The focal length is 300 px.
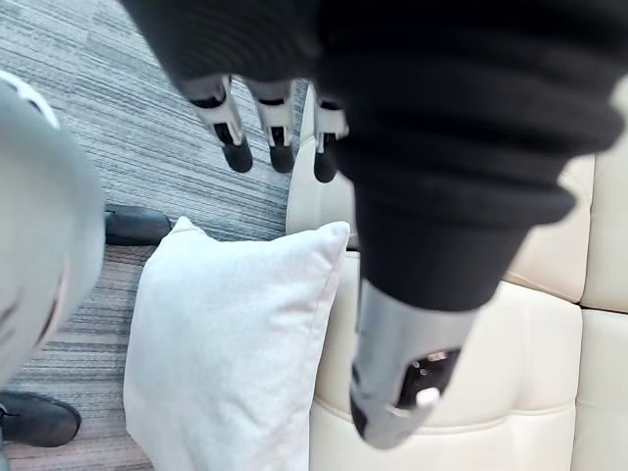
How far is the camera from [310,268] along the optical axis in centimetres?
26.8

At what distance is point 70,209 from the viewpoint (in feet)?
0.610

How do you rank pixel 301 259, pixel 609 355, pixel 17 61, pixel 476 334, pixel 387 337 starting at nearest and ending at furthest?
pixel 387 337
pixel 301 259
pixel 476 334
pixel 17 61
pixel 609 355

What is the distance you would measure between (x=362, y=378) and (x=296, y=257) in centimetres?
19.7

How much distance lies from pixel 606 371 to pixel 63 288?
809 millimetres

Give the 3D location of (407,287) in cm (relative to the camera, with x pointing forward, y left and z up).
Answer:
(5.8, -1.7, -0.8)

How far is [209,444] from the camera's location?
0.888 feet

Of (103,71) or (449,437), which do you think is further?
(103,71)

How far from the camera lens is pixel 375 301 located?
65 millimetres

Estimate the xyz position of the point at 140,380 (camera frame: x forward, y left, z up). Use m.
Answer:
(0.387, 0.237, -0.177)

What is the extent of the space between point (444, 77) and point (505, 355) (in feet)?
1.392

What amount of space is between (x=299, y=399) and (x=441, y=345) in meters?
0.230

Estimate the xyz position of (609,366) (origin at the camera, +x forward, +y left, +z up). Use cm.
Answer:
(55.5, -54.4, -23.0)

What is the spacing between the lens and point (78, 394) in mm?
455

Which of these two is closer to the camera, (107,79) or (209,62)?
(209,62)

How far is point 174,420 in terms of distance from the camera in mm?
310

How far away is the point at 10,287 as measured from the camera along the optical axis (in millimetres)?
148

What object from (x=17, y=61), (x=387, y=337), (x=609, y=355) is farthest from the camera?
(x=609, y=355)

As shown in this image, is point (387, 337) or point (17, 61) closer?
point (387, 337)

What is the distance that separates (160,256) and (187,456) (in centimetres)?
27.3

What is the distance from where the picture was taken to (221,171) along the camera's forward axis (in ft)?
1.898

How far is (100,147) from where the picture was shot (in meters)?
0.489
